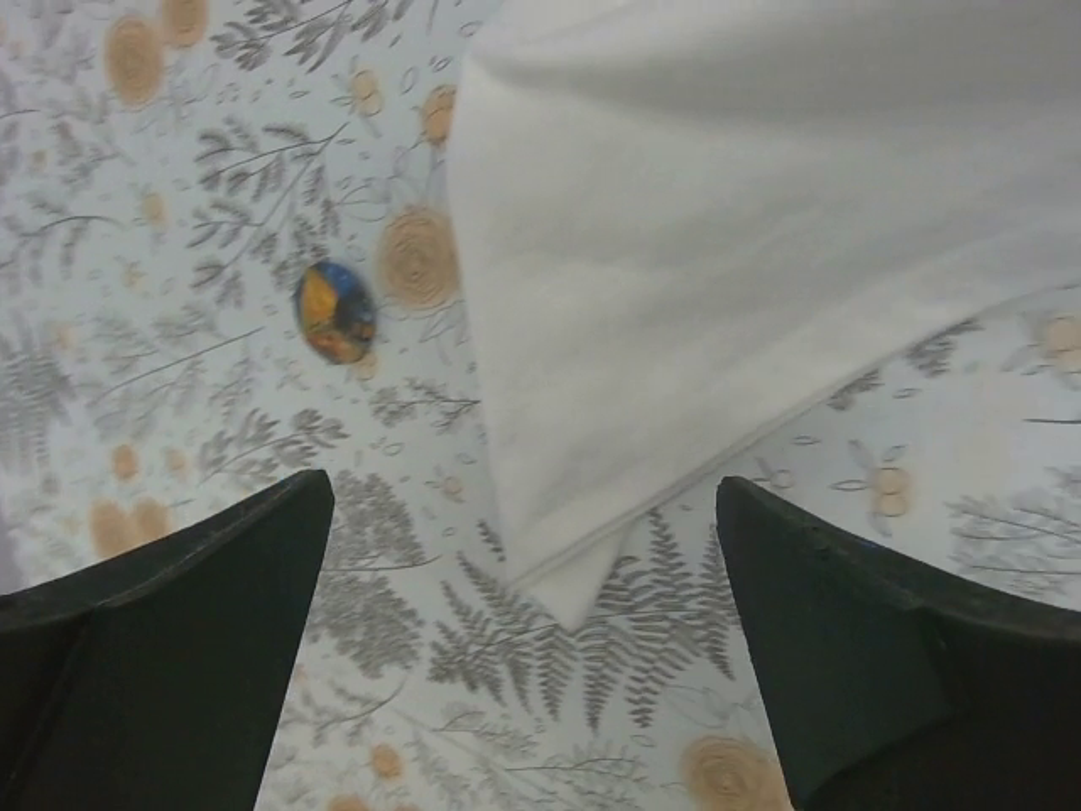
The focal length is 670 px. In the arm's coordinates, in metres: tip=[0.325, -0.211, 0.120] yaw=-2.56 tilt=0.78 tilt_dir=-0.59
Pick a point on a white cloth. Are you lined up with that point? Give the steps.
White cloth: pixel (722, 201)
Going straight down, the gripper lands at: (624, 417)
Error right in the picture ≈ 0.033 m
Error up in the picture ≈ 0.073 m
Picture right, in the arm's axes = (cos(yaw), sin(yaw)) = (cos(-2.56), sin(-2.56)) = (-0.836, -0.549)
Picture up, in the arm's axes = (-sin(yaw), cos(yaw)) = (0.549, -0.836)
Move = error right × picture right + error up × picture up = 0.033 × (-0.836, -0.549) + 0.073 × (0.549, -0.836) = (0.012, -0.079) m
Target = tip + move = (0.325, -0.211) + (0.012, -0.079) = (0.337, -0.290) m
Length of the move = √(0.012² + (-0.079)²) = 0.080 m
Lined up (within 0.02 m)? 0.080 ≥ 0.02, so no
